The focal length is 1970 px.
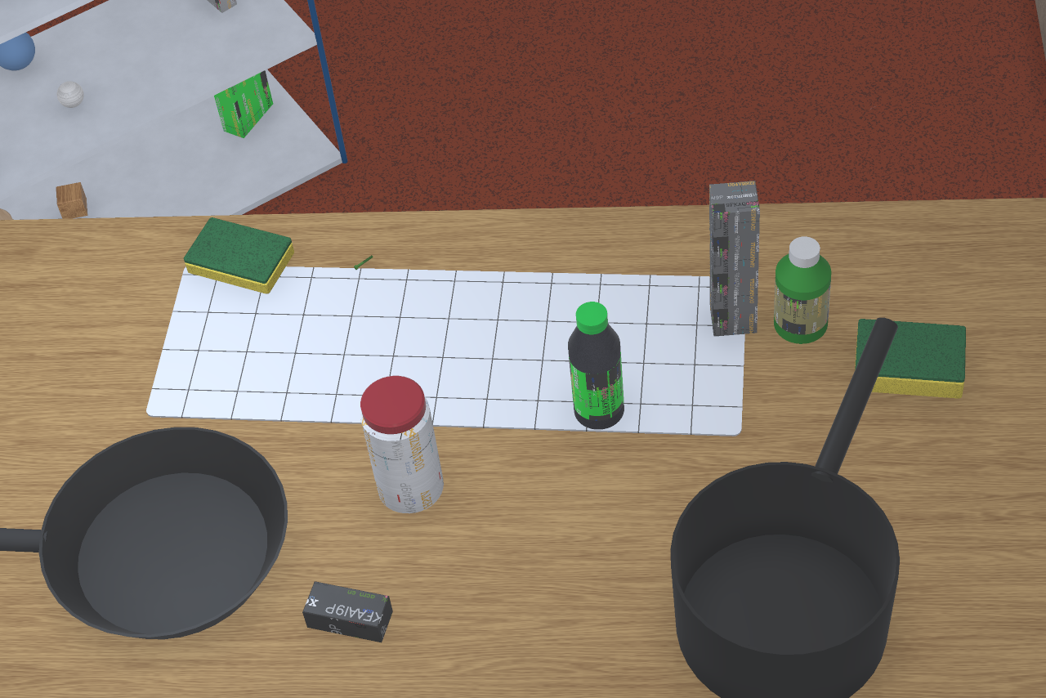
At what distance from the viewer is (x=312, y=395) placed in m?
2.027

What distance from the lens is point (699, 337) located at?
203.5 centimetres

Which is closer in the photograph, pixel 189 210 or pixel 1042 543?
pixel 1042 543

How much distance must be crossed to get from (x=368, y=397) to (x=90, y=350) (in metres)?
0.408

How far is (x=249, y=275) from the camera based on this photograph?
2.104 meters

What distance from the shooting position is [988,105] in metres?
3.224

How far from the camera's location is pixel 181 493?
6.433 feet

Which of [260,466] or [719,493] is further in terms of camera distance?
[260,466]

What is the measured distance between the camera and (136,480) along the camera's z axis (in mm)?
1970

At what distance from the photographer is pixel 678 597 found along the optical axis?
172.9 centimetres

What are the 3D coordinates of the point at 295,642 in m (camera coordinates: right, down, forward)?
(-0.213, 0.275, 1.848)

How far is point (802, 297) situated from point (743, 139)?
4.231 ft

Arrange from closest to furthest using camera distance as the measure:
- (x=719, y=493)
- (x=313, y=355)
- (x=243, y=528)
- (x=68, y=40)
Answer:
(x=719, y=493) < (x=243, y=528) < (x=313, y=355) < (x=68, y=40)

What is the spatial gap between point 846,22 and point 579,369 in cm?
165.6

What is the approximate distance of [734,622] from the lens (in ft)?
5.973

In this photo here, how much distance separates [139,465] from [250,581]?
0.179 m

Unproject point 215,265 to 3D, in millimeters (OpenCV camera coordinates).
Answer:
(-330, -90, 2117)
